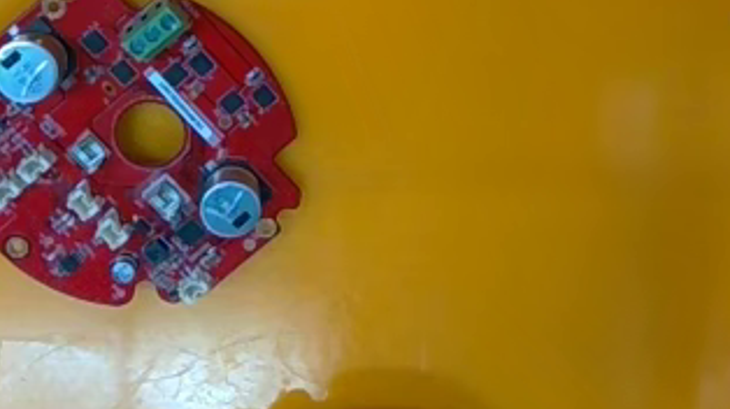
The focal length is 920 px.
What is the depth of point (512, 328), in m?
0.289
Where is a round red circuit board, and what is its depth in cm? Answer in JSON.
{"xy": [61, 191], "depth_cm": 25.2}
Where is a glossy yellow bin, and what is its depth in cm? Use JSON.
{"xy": [591, 133], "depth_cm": 26.5}
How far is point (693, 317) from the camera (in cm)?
29.0
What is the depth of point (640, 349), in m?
0.294
